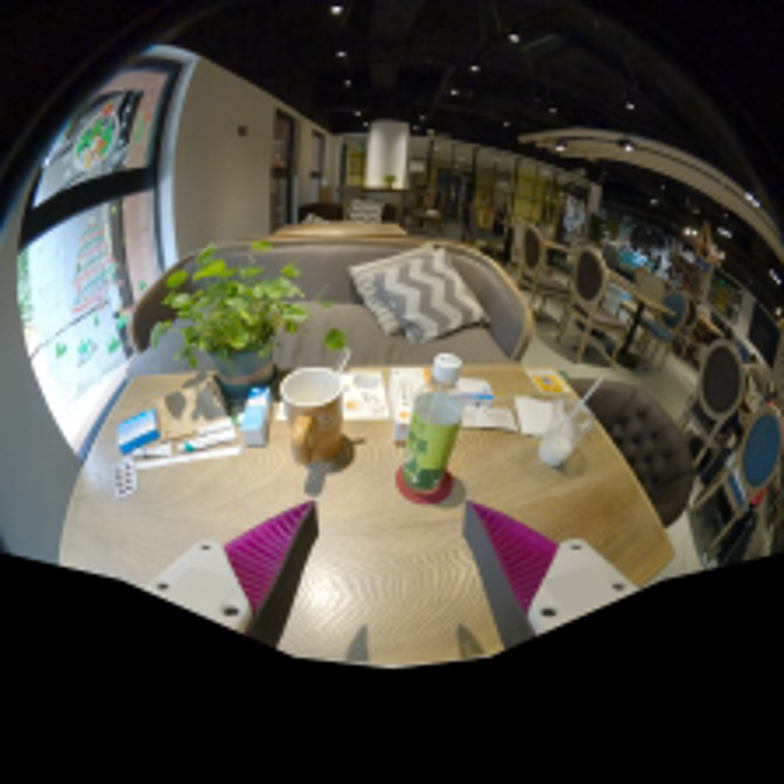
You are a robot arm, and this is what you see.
How broad is the off-white cup at pixel 313,435? (Unit: inches)
Something like 2.9 in.
I need the length of the off-white cup at pixel 313,435. (Unit: inches)
5.8 in.
